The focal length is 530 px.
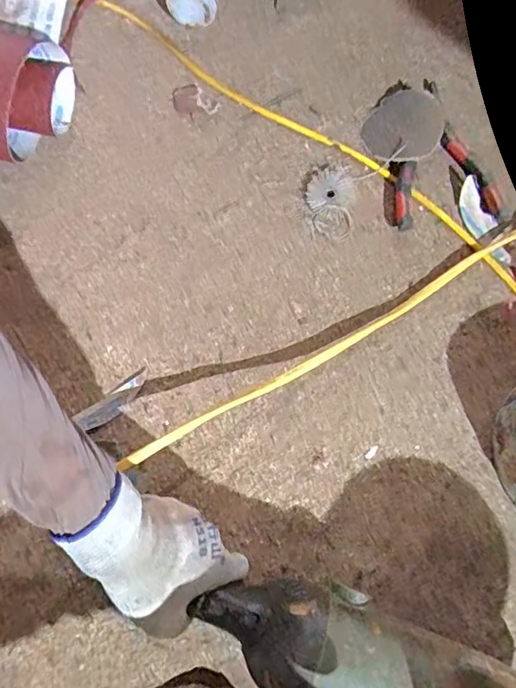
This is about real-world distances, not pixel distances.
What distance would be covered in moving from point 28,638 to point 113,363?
0.237 metres

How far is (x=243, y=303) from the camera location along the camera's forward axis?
514 mm

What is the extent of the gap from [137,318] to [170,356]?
0.161ft

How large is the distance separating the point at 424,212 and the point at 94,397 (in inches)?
14.58

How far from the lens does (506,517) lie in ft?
1.541

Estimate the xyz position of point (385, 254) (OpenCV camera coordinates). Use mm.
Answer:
(126, -89, 532)

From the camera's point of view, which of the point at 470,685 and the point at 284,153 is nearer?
the point at 470,685

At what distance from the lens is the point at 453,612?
0.449m

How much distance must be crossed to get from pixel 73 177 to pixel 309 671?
48.0cm

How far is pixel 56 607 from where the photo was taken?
44.6cm

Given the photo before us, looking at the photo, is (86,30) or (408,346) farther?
(86,30)

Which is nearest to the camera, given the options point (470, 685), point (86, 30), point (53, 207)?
point (470, 685)

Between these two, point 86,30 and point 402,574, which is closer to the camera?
point 402,574

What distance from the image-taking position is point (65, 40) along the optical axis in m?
0.579

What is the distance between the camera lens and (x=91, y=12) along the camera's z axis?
58.8 centimetres

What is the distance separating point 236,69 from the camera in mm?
587

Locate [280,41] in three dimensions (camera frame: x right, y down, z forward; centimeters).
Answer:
(2.5, -34.0, 59.9)

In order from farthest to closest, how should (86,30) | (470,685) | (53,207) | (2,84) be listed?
1. (86,30)
2. (53,207)
3. (2,84)
4. (470,685)

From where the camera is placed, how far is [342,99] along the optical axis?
575mm

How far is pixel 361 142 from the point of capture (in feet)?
1.846

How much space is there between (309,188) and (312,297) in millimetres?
114

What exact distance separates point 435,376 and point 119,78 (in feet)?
1.482

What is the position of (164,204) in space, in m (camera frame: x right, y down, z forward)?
(-0.094, -0.140, 0.536)
